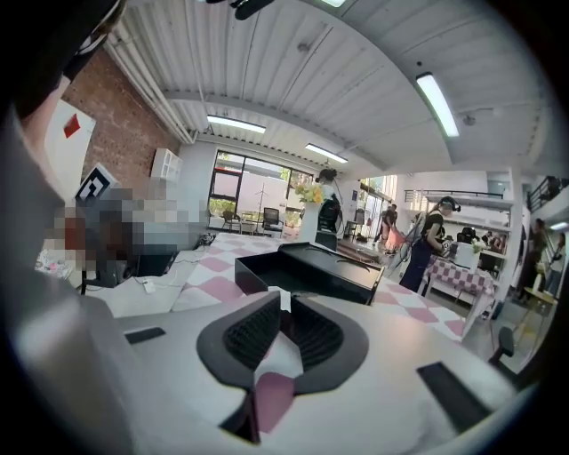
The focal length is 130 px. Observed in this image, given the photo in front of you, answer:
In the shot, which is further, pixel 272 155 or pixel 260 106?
pixel 272 155

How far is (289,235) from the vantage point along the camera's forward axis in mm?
4462

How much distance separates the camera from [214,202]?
159.92 inches

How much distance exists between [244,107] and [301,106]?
3.499 feet

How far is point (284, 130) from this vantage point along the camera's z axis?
2.922 metres

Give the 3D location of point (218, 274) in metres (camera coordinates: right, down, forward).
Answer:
(-0.158, 0.121, 0.288)

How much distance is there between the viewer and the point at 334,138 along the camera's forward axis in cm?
270.3

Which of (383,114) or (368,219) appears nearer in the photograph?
(383,114)

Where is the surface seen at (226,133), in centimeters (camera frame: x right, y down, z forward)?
(-172.7, -265.9, 334.2)

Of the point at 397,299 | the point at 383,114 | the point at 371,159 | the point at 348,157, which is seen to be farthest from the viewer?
the point at 348,157

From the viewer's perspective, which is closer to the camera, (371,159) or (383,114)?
(383,114)

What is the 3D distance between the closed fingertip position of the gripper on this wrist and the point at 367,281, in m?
0.209

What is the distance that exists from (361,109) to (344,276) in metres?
2.795

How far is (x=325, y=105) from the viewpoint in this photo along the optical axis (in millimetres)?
1844

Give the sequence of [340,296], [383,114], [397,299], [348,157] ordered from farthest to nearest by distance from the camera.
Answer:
[348,157], [383,114], [397,299], [340,296]

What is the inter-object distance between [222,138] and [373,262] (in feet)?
19.173

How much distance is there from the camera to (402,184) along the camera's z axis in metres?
4.311

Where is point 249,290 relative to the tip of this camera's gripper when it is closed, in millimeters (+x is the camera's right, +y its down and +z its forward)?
(-59, 72, 124)

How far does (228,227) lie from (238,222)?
1.079 feet

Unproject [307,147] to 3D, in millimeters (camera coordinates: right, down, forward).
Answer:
(535, -1806, 2889)

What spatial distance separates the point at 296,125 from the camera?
237.3cm

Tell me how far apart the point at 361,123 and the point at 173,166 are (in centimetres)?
440.9

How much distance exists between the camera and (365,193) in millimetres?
4886

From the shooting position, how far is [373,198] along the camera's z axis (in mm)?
4994

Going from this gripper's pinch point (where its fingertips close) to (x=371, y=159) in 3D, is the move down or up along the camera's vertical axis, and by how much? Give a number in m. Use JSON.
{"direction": "up", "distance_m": 1.841}

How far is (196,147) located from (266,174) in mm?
2446

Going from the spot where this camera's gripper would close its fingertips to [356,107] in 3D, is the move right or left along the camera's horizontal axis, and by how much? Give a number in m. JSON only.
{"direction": "right", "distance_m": 1.230}
